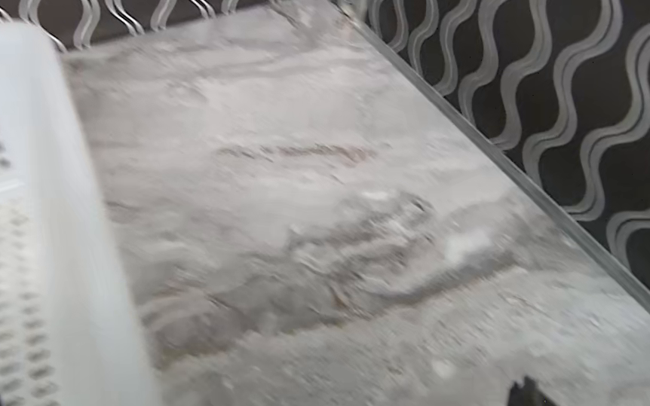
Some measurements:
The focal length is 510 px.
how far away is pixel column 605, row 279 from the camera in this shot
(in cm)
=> 34.1 cm or so.
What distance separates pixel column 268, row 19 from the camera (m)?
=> Estimated at 0.504 m.
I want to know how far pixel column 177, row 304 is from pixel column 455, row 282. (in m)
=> roughly 0.168 m
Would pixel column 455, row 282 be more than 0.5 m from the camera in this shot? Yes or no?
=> no
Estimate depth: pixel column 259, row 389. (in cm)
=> It's 27.7 cm away.
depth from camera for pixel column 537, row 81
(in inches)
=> Roughly 16.3 in.
